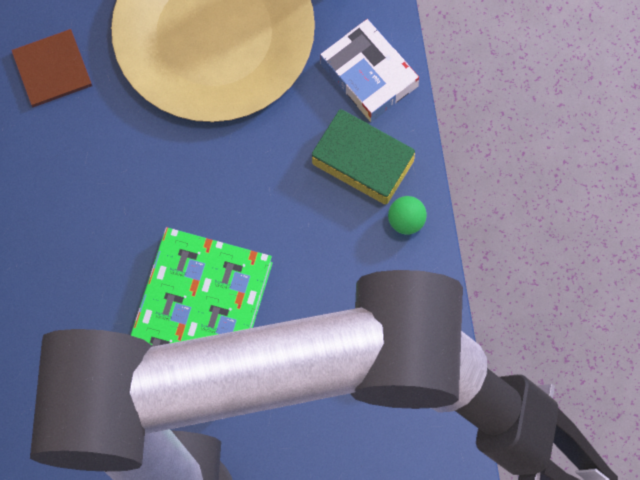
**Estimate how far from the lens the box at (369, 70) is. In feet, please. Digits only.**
7.0

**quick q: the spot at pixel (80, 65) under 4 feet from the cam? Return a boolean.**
false

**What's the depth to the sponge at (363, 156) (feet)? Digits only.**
6.9

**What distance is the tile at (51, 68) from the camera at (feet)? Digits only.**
7.1

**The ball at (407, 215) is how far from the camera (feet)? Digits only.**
6.8

